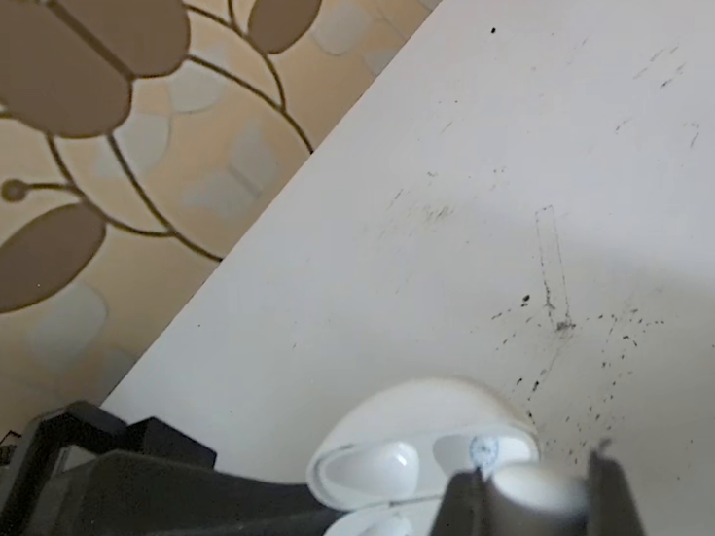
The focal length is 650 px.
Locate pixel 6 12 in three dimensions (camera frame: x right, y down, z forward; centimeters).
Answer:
(-25.4, -18.5, 55.0)

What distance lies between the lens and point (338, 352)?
45.0cm

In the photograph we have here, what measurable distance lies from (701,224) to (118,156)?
0.49m

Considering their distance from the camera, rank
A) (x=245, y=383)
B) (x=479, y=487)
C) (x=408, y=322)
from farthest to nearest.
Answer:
1. (x=245, y=383)
2. (x=408, y=322)
3. (x=479, y=487)

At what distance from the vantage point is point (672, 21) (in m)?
0.41

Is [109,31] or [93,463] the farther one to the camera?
[109,31]

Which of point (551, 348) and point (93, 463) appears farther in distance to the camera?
point (551, 348)

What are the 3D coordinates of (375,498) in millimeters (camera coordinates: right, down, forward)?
(6, 43, 148)

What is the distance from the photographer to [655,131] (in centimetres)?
36.7

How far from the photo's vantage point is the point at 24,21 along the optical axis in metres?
0.56

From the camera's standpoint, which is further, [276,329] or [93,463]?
[276,329]

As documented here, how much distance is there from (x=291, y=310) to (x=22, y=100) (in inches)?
10.48

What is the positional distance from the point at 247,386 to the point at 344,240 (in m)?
0.11

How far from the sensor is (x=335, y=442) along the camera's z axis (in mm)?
145

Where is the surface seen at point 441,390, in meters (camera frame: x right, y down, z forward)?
(0.019, 0.023, 0.142)

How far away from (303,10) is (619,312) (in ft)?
1.52

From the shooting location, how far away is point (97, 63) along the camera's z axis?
58.9 centimetres

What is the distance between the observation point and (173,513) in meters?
0.17

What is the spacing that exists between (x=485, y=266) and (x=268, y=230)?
9.55 inches

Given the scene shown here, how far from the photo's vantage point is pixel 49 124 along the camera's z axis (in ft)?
1.94

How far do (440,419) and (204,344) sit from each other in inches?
17.14

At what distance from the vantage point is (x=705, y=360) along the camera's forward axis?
280mm

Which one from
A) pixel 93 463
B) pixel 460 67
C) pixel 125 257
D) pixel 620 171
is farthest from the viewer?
pixel 125 257
